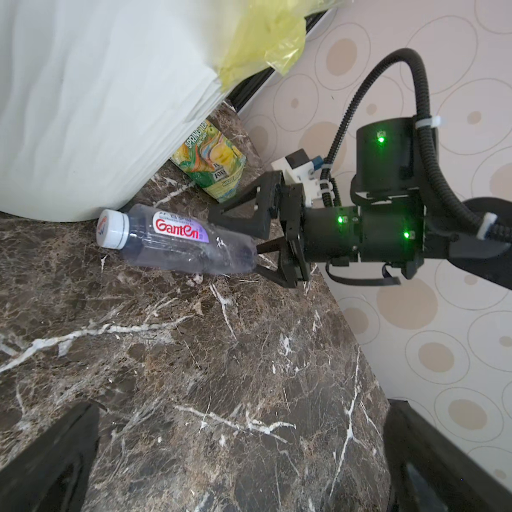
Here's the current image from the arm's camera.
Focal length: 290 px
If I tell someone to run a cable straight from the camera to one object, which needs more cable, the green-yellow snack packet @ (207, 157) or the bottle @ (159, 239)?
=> the green-yellow snack packet
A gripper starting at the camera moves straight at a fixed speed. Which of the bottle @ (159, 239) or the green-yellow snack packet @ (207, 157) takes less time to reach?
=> the bottle
